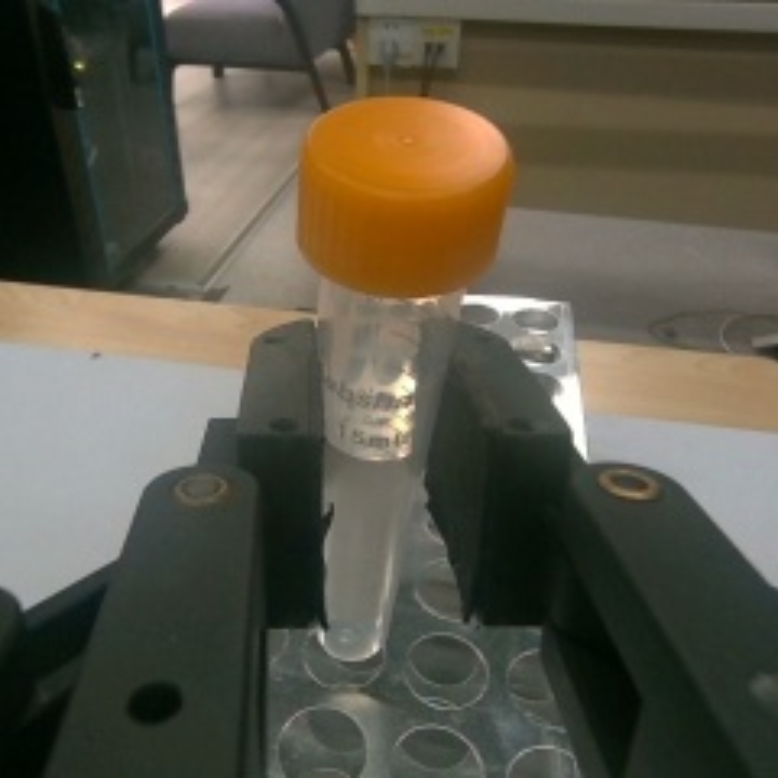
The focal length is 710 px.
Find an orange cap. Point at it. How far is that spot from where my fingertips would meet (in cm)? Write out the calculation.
Where the fingertips would meet: at (379, 429), depth ≈ 11.2 cm
Orange cap: at (406, 166), depth ≈ 5.7 cm
Forward = object depth − fingertip depth = 5.7 − 11.2 = -5.5 cm
Right of the fingertips ≈ -0.2 cm
Down from the fingertips ≈ -2.5 cm
Distance = √(forward² + right² + down²) = √((-5.5)² + (-0.2)² + (-2.5)²) = 6.0 cm
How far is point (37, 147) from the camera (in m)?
1.40
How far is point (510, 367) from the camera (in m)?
0.09
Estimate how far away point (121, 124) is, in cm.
166.8
